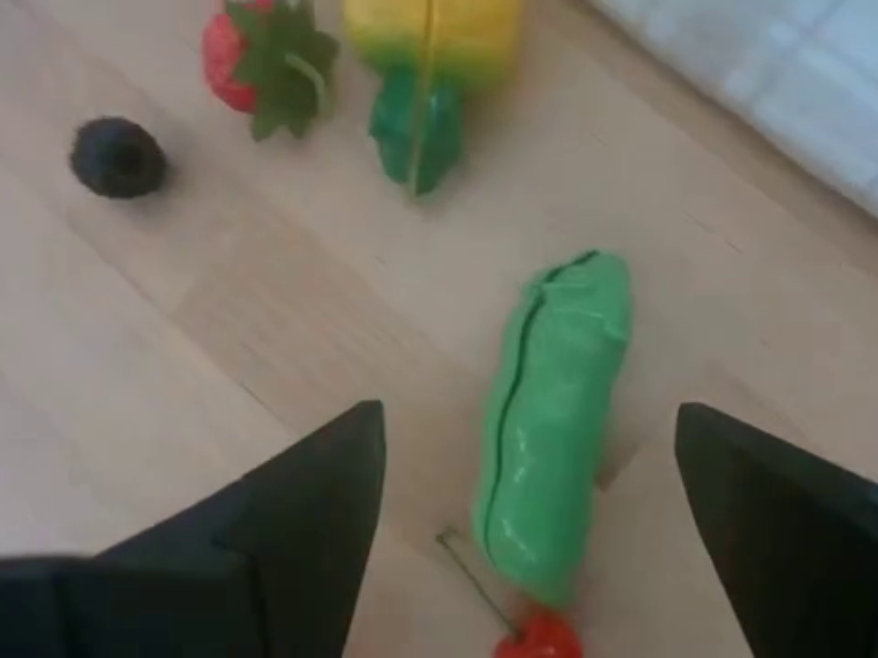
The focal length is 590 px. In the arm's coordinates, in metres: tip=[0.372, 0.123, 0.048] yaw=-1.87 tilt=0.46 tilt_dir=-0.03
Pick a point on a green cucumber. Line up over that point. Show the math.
Green cucumber: at (549, 439)
Going straight down, the gripper lands at: (550, 411)
Gap right in the image ≈ 0.000 m
Gap up in the image ≈ -0.006 m
Image right, in the arm's axes = (cos(yaw), sin(yaw)) = (cos(-1.87), sin(-1.87)) = (-0.295, -0.956)
Image up, in the arm's axes = (-sin(yaw), cos(yaw)) = (0.956, -0.295)
Move = gap right × image right + gap up × image up = 0.000 × (-0.295, -0.956) + (-0.006) × (0.956, -0.295) = (-0.006, 0.002) m
Goal = tip + move = (0.372, 0.123) + (-0.006, 0.002) = (0.366, 0.125) m
Length of the move = √((-0.006)² + 0.002²) = 0.006 m
Lined up to begin with (within 0.02 m)? 0.006 < 0.02, so yes
